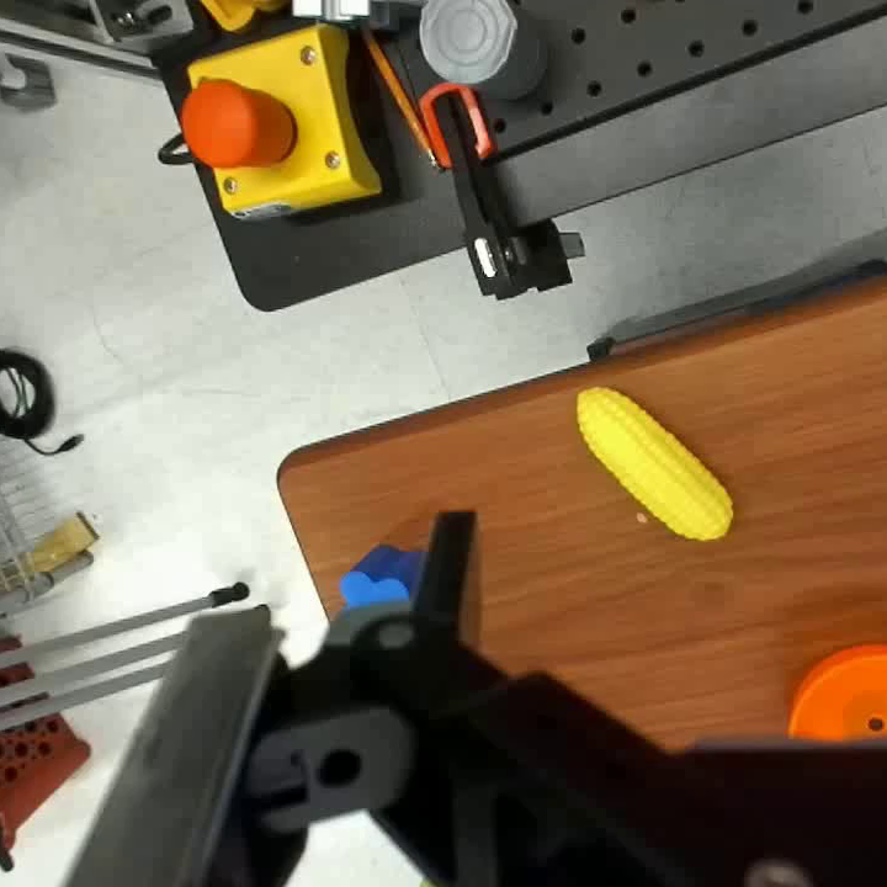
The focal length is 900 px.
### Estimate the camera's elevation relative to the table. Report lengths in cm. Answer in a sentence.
It's 42.9 cm up.

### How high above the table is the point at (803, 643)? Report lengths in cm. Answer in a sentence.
Its height is 0.0 cm.

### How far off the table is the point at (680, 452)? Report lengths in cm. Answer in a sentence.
Its height is 2.1 cm.

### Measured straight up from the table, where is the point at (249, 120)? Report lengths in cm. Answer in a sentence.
It's 2.7 cm up.

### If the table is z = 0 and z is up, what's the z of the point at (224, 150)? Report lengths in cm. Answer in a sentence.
It's 2.7 cm up.

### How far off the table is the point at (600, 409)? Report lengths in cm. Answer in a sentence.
Its height is 2.4 cm.

